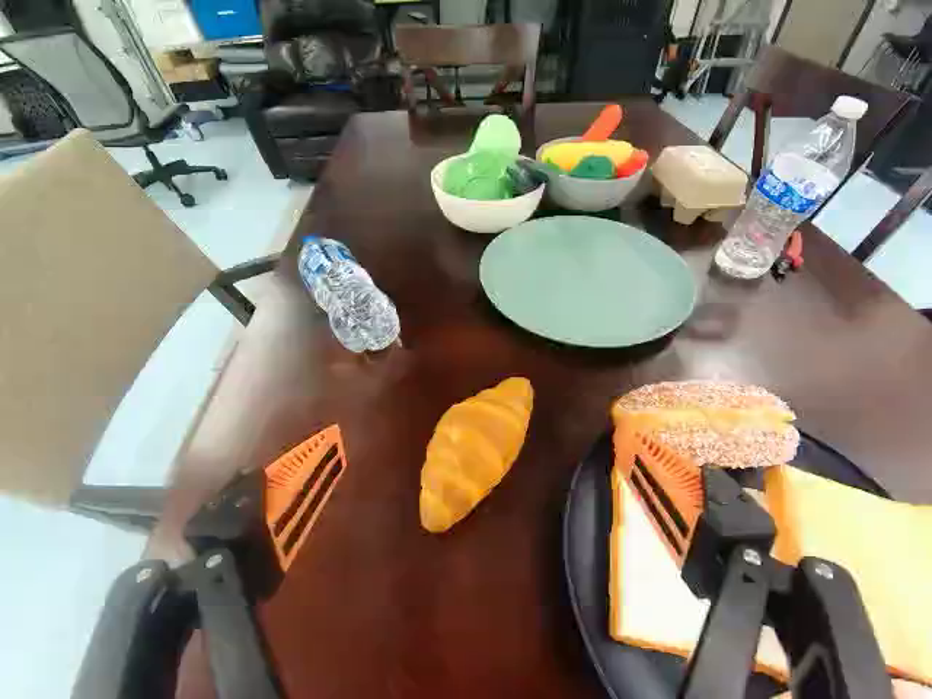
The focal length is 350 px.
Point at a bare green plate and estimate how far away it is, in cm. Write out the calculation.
Location: (589, 281)
Edge pixels: (481, 282), (695, 282)
Span in pixels = 695 - 481 = 214 px
True span ~ 25.1 cm
Depth = focal length * true span / span in pixels = 350 * 25.1 / 214 = 41.1 cm
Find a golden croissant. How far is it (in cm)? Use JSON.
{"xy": [475, 456], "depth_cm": 24.4}
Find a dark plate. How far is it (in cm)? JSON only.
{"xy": [586, 583], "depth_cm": 22.1}
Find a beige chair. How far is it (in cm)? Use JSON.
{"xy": [95, 306], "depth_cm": 46.3}
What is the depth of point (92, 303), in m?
0.461
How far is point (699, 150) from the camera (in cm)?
52.5
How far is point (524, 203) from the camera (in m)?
0.464
